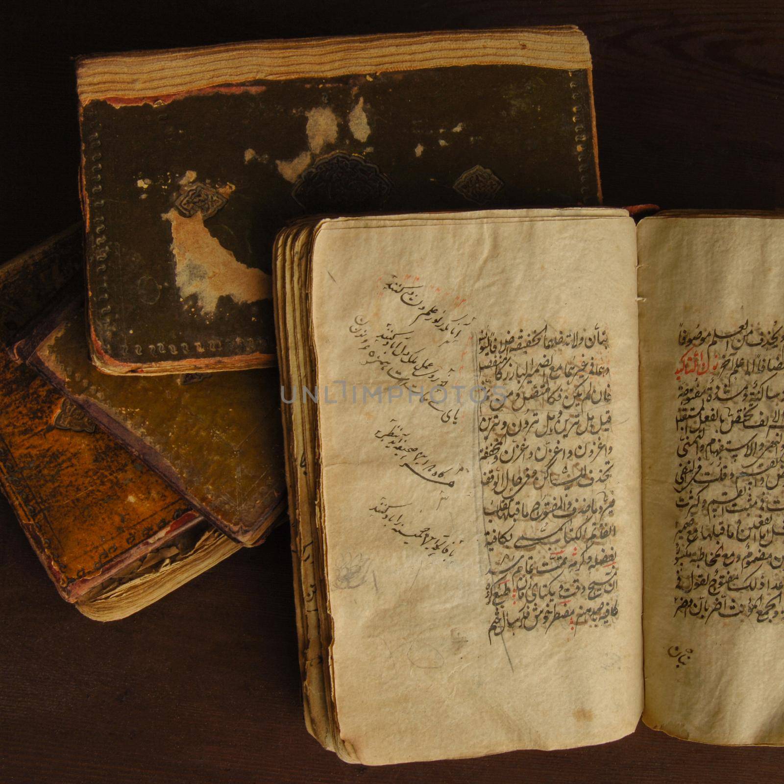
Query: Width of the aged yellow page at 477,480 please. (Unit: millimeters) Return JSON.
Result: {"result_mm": 124}
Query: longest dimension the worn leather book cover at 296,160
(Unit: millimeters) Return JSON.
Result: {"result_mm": 213}
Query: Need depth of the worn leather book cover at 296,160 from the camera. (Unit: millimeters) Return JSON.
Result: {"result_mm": 398}
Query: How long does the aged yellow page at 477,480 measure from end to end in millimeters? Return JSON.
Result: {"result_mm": 207}
